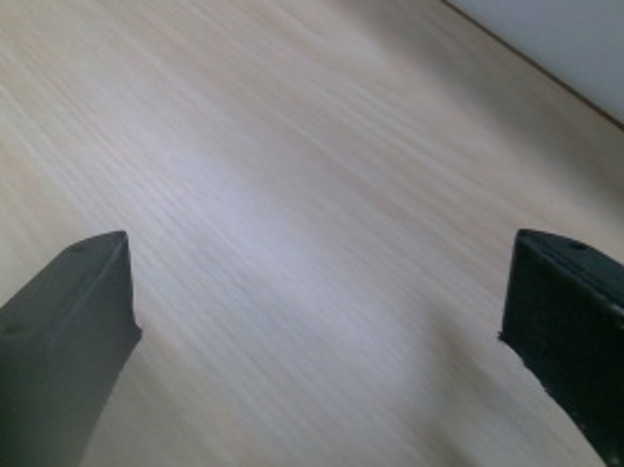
| point column 36, row 33 distance to camera | 15.3 centimetres |
| point column 192, row 267 distance from viewpoint | 12.5 centimetres |
| point column 36, row 33–point column 543, row 5 distance | 15.1 centimetres |
| sensor-to-point column 43, row 449 distance | 6.4 centimetres |
| point column 223, row 206 camera distance | 13.3 centimetres |
| point column 487, row 241 depth value | 13.4 centimetres |
